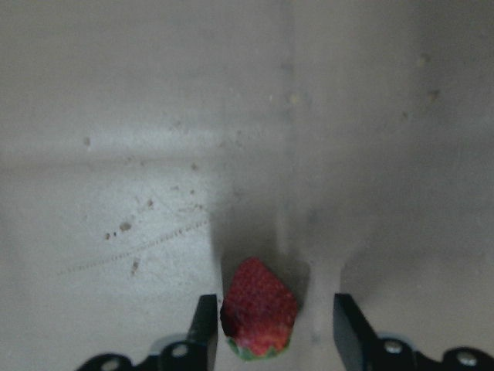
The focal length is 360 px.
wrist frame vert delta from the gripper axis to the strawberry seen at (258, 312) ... 12 millimeters up
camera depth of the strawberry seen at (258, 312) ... 136 millimeters
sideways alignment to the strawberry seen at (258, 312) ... 8 millimeters to the left
